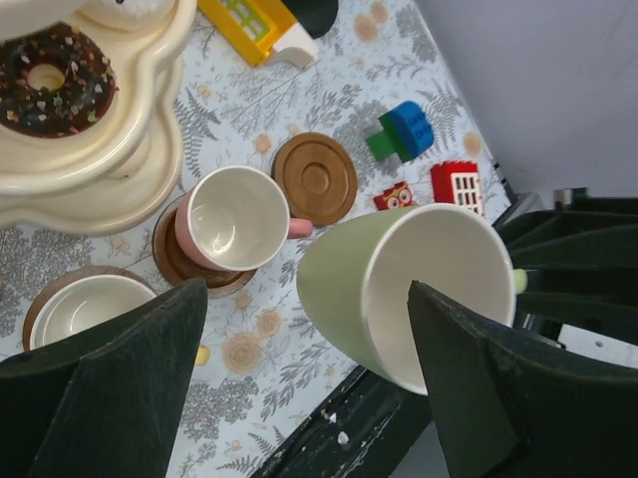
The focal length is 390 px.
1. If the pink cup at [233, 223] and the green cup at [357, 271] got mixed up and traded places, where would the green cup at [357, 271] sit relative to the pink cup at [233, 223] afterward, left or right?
left
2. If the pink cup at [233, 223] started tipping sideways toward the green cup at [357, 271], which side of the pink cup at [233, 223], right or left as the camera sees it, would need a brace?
right
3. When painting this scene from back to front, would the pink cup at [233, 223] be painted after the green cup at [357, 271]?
no
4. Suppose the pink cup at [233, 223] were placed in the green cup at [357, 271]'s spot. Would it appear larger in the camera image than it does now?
yes
